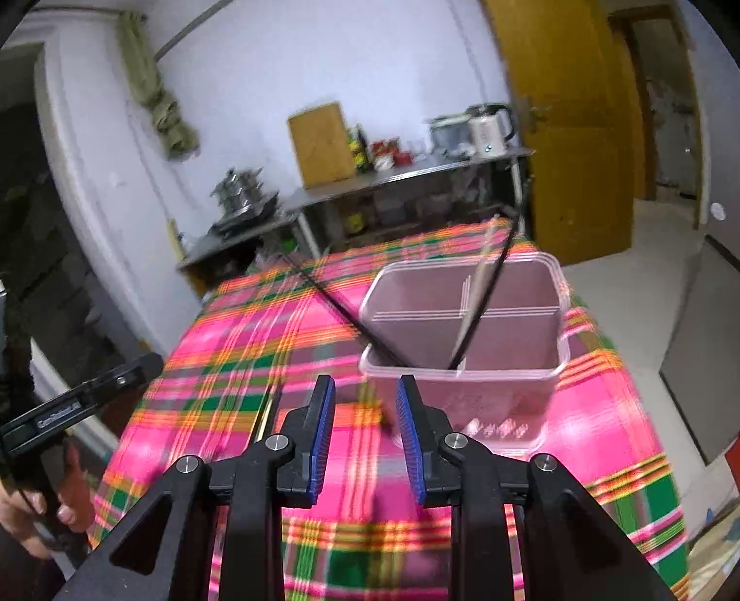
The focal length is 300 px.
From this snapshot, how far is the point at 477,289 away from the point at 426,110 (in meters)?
1.584

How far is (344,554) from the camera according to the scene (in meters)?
0.182

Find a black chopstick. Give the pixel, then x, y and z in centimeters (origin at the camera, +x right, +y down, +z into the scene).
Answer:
(484,298), at (6.8, -0.2, 17.1)

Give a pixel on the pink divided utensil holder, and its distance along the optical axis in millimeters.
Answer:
(462, 381), 181 millimeters

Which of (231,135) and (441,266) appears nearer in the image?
(441,266)

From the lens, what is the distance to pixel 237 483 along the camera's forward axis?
0.058 metres

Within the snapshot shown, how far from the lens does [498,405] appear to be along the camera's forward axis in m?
0.187

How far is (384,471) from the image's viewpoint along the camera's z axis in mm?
244

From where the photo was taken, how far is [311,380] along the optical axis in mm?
370

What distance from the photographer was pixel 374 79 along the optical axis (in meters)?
1.291

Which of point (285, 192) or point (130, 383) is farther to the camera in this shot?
point (285, 192)

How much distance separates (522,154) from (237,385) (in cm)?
131.4

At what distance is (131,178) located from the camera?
103.3 cm

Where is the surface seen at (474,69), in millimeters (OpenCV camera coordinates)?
(585, -1288, 1218)

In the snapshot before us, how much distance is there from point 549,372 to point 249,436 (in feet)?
1.072

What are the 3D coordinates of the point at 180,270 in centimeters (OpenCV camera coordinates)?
(-98.6, -16.5, 133.6)

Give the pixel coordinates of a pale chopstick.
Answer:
[470, 318]

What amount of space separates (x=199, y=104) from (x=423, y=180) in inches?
55.72

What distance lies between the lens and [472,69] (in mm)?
1222

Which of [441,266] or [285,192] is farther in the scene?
[285,192]
